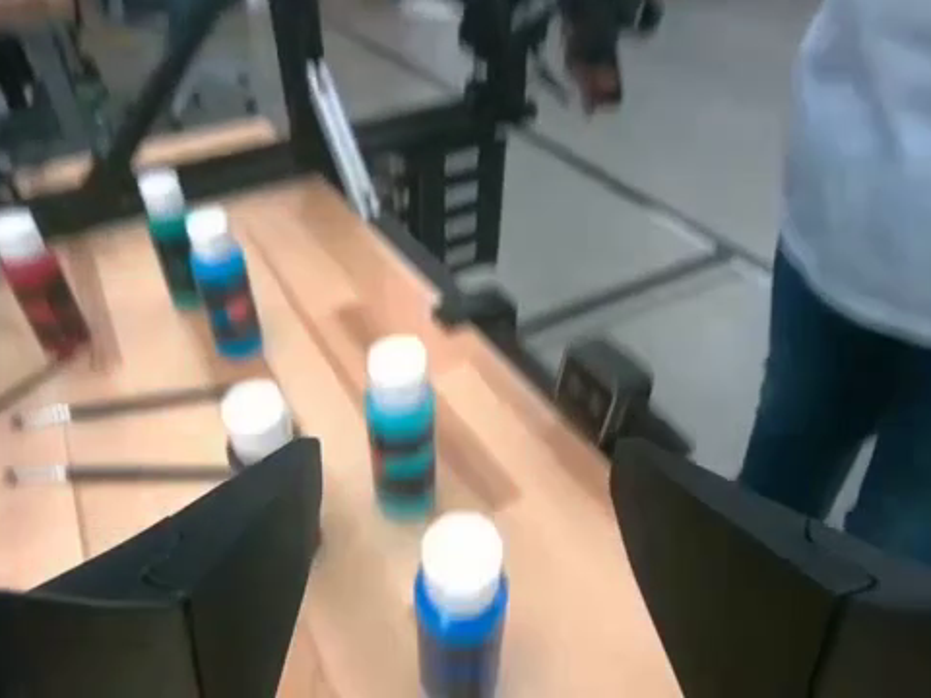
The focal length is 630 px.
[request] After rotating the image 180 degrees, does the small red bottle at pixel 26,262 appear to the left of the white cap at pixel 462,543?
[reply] no
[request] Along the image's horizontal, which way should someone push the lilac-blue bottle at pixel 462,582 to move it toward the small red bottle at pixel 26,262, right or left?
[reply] left
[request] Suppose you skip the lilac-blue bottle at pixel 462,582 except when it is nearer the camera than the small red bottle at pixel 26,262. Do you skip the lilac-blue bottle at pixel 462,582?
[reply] no
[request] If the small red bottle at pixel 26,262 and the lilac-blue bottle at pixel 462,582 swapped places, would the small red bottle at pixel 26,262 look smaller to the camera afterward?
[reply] no
